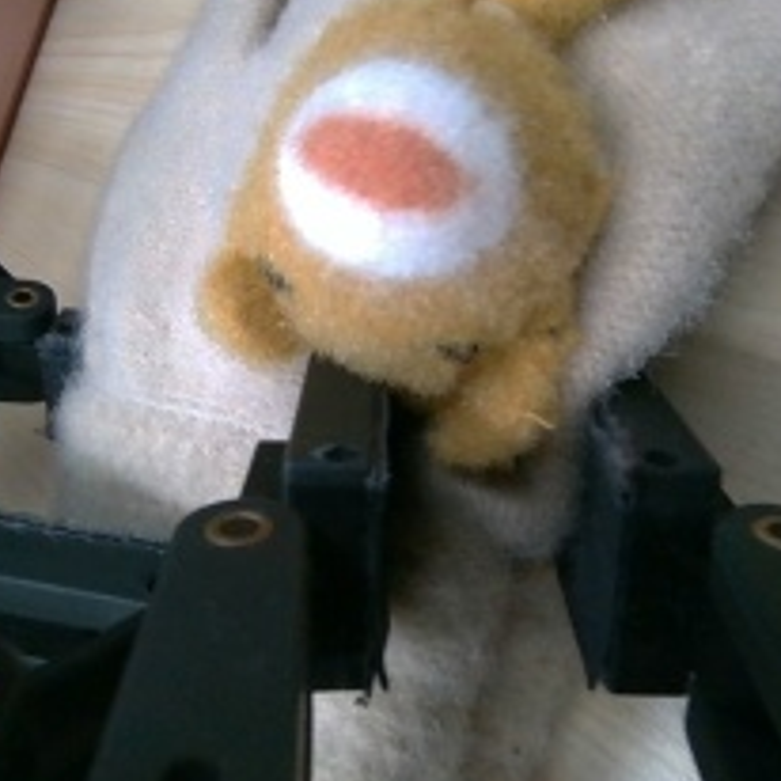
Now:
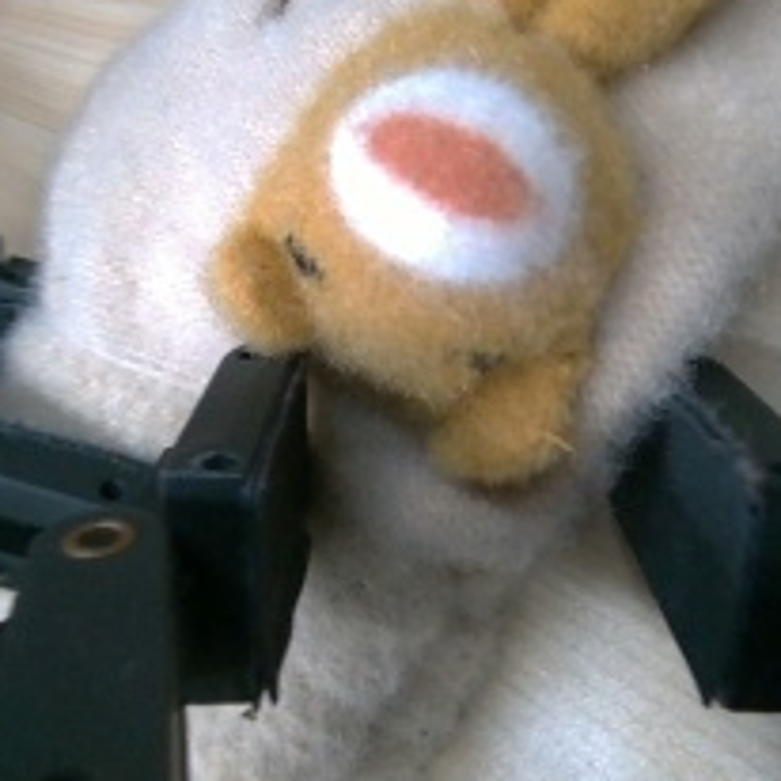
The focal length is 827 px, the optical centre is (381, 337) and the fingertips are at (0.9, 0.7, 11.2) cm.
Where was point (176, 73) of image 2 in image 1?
[182, 122]
